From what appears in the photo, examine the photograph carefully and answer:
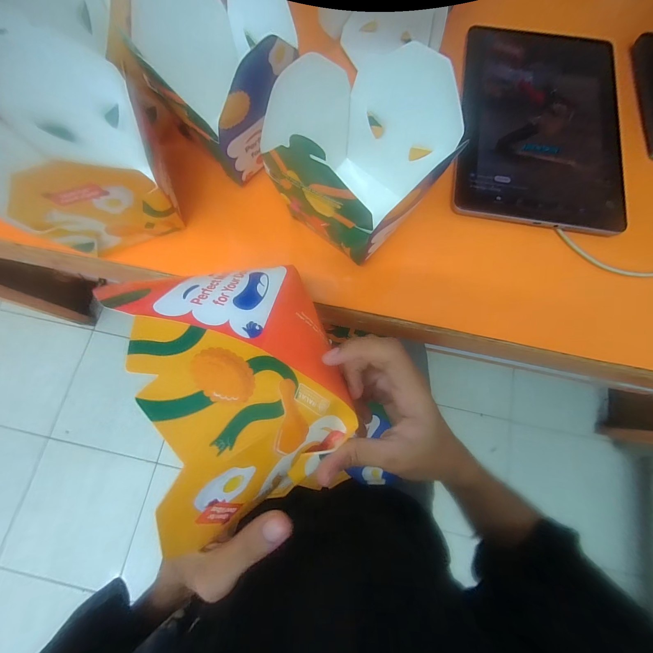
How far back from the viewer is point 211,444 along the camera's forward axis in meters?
0.142

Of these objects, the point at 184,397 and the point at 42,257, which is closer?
the point at 184,397

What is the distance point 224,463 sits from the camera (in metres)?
0.147

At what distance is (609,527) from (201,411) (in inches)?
57.99

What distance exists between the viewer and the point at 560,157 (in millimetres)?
307

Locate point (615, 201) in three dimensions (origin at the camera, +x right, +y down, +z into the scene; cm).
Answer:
(28.6, -12.3, 29.7)

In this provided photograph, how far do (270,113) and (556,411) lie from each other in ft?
4.204

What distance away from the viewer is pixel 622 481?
0.992 m

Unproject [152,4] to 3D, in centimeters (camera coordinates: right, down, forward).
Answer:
(-13.7, -25.3, 23.6)

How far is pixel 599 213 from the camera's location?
292mm

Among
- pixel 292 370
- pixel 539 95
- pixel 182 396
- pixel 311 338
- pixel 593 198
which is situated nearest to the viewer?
pixel 182 396

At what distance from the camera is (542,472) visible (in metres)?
1.080

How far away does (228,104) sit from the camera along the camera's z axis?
8.70 inches

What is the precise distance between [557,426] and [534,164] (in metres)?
1.110

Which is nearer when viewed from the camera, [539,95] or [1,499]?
[539,95]

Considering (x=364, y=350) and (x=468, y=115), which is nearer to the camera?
(x=364, y=350)

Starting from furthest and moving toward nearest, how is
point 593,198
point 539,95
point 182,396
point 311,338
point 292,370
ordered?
point 539,95, point 593,198, point 311,338, point 292,370, point 182,396

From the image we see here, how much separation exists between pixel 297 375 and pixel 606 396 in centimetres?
129.6

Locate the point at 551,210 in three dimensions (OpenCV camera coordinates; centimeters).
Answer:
(22.1, -11.4, 29.5)

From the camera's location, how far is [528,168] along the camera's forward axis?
30.2cm

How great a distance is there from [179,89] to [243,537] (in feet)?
1.188

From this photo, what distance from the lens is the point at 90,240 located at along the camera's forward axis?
0.262 metres

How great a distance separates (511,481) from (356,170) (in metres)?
1.226
